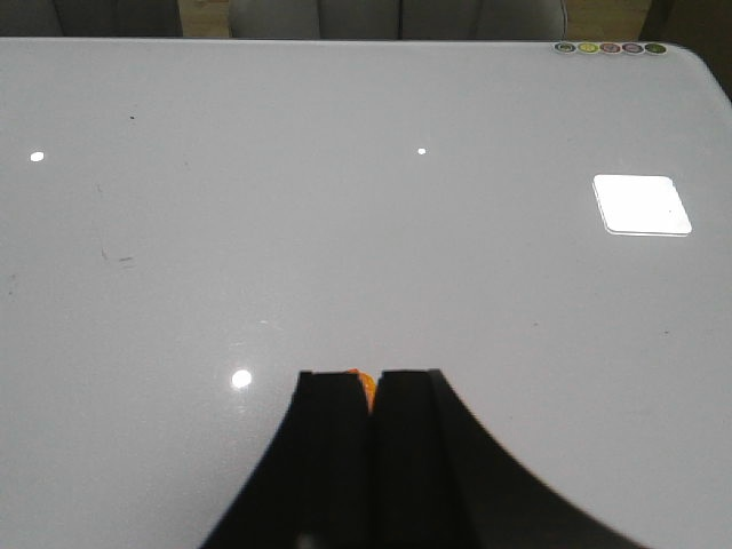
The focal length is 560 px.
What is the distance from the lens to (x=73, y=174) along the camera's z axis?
577 millimetres

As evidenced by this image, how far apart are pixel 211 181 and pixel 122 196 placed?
0.085m

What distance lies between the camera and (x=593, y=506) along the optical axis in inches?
13.97

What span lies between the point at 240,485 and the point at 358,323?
0.147 meters

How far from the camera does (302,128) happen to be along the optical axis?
2.057 ft

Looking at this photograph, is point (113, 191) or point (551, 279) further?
point (113, 191)

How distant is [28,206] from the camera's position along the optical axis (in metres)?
0.546

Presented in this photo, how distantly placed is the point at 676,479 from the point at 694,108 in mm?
457

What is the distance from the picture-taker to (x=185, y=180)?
56.9 centimetres

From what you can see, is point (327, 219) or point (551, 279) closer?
point (551, 279)

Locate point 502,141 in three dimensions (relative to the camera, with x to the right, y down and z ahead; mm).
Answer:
(151, -129, 608)

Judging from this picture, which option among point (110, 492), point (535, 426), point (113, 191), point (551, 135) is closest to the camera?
point (110, 492)

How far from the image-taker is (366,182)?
0.565 meters

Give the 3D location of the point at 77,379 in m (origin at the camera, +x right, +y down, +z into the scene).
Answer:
(-0.209, 0.086, 0.417)

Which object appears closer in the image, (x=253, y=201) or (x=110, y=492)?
(x=110, y=492)

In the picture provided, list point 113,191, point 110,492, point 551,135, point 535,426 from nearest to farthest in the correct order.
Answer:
point 110,492 < point 535,426 < point 113,191 < point 551,135

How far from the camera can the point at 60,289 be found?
1.559ft

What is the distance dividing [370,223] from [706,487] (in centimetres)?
32.2

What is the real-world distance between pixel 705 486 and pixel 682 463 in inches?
0.70

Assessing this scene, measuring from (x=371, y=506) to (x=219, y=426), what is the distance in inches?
13.24

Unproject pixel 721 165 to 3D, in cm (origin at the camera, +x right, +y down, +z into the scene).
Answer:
(36.3, -9.7, 57.6)

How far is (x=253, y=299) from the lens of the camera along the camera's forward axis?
467mm

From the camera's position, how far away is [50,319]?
45.4 centimetres
